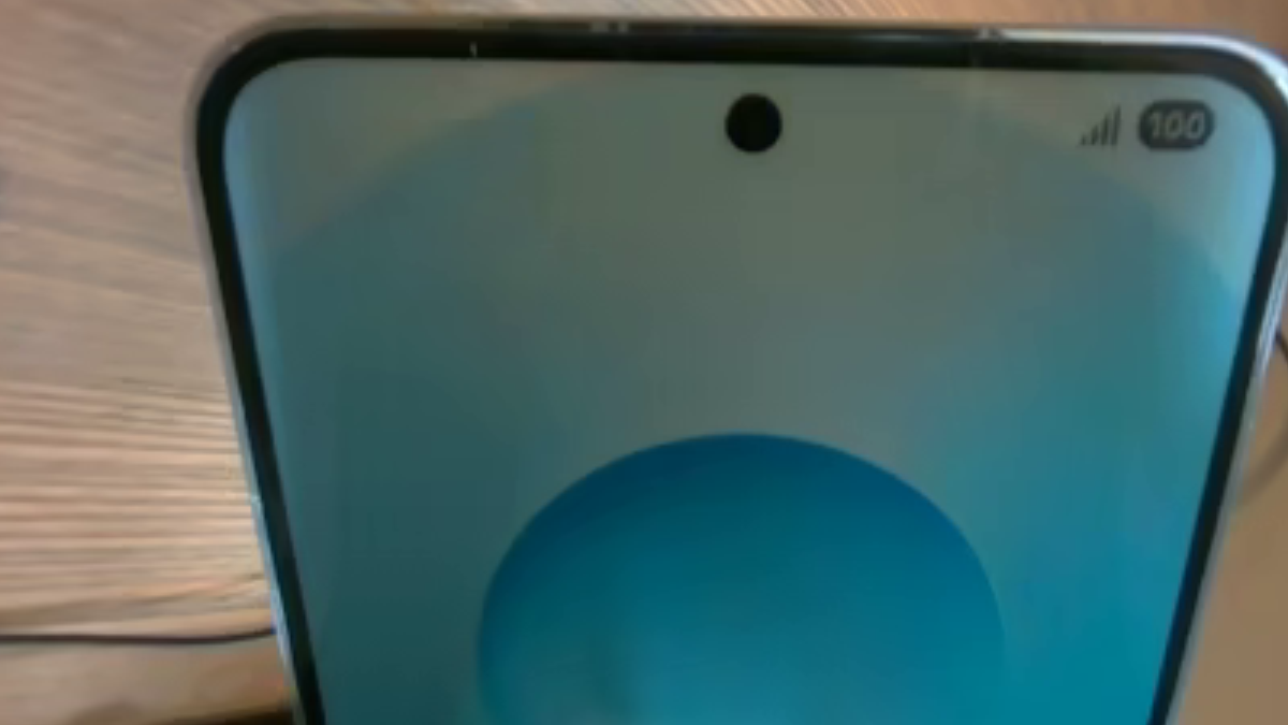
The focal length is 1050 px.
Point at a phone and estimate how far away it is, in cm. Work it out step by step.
Location: (751, 320)
Endpoints: (265, 547), (1212, 547)
Size in the image = 1212 - 265 = 947 px
Actual size: about 6.9 cm
Depth = focal length * actual size / size in the image = 1050 * 6.9 / 947 = 7.7 cm
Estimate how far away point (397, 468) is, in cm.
7.4
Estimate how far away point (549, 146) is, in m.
0.07
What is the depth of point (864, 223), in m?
0.07
